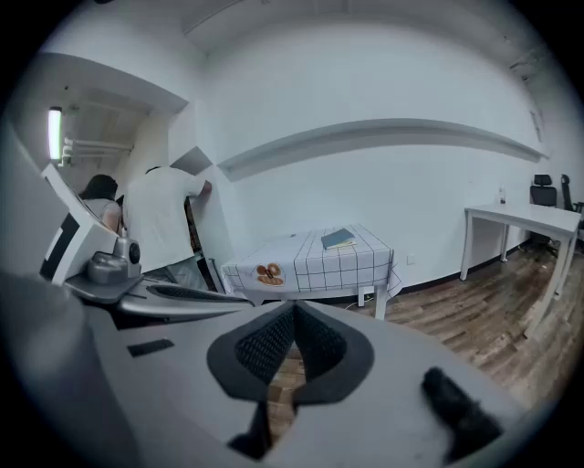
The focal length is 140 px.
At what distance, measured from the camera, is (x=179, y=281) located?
65.6cm

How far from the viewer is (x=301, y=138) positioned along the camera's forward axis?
0.920 metres

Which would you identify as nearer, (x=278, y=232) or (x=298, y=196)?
(x=298, y=196)

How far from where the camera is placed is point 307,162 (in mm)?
1008

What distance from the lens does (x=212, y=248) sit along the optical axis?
117.4cm

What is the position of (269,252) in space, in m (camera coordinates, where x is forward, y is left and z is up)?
(0.743, 0.130, -0.106)

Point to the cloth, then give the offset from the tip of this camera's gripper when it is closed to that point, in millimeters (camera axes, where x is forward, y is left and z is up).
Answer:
(310, 265), offset (435, -77, -76)

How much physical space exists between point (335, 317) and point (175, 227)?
975mm

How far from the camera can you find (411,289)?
100.9 centimetres

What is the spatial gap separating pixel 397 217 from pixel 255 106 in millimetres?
1418

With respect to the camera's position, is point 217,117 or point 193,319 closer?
point 193,319

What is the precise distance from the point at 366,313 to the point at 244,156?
5.549 feet

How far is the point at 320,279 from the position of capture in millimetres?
547

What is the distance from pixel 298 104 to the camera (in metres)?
0.773

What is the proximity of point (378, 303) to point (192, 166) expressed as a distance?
1.650 metres

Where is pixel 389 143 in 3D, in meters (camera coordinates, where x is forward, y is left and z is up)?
(0.820, -0.736, 0.693)

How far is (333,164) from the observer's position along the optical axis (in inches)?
38.02

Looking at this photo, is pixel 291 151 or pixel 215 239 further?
pixel 215 239
